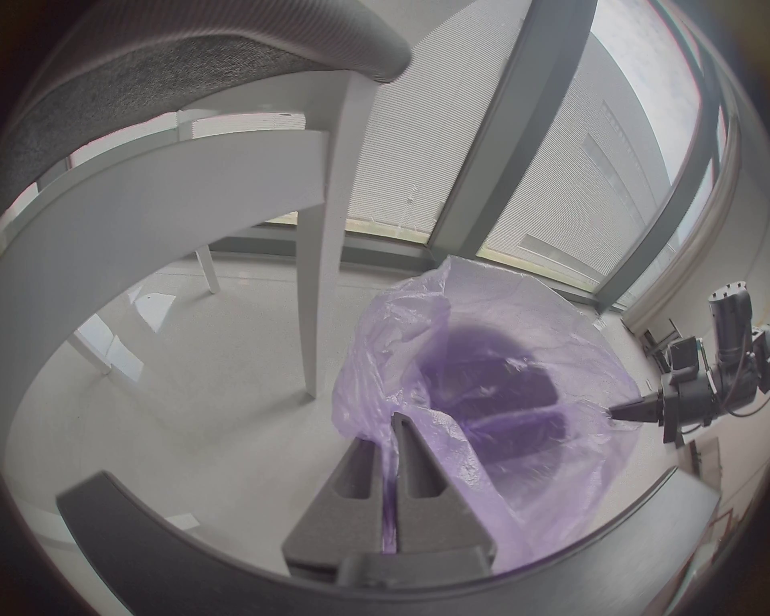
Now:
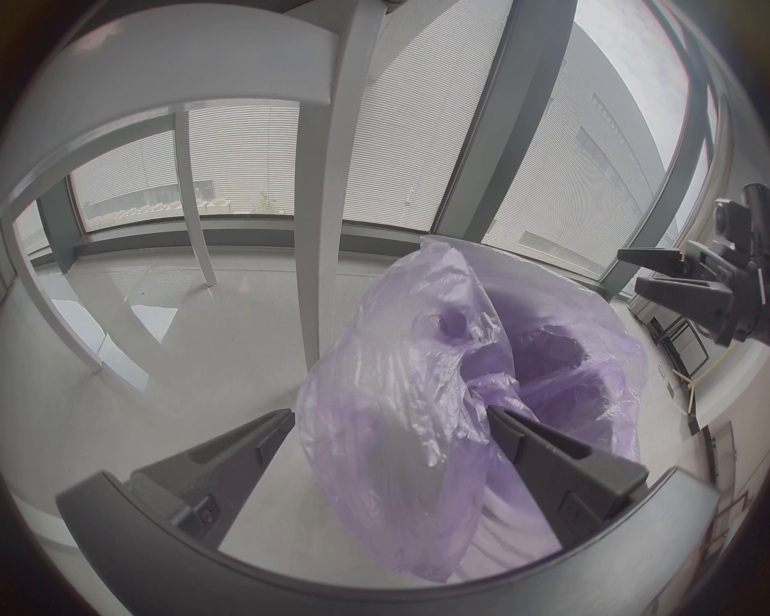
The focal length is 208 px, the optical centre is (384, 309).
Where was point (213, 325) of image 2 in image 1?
[219, 332]
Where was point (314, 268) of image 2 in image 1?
[312, 313]
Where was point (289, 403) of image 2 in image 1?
[290, 408]
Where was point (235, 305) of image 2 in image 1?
[239, 313]
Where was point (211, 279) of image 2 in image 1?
[215, 287]
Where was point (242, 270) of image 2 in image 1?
[245, 278]
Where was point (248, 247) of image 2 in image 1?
[251, 254]
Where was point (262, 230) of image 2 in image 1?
[265, 239]
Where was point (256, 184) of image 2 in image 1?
hidden
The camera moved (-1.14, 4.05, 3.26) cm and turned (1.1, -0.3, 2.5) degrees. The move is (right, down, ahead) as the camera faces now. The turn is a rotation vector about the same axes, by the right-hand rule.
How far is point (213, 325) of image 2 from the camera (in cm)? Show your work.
In image 1: (219, 332)
Lens distortion: too large to triangulate
Depth ≈ 34.1 cm
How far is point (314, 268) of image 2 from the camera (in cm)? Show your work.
In image 1: (312, 313)
Lens distortion: small
Without the rotation = (312, 313) rotated by (-1.1, 0.3, -2.5) degrees = (313, 320)
Shift in y = 320 - 268 = 52 px
Pixels from centre = 320 - 309 = 11 px
Depth = (focal length × move down - pixels from centre × move ahead) / shift = (208 × 4.05 - 11 × 3.26) / 52 = (842.4 - 35.86) / 52 = 806.54 / 52 = 15.5 cm
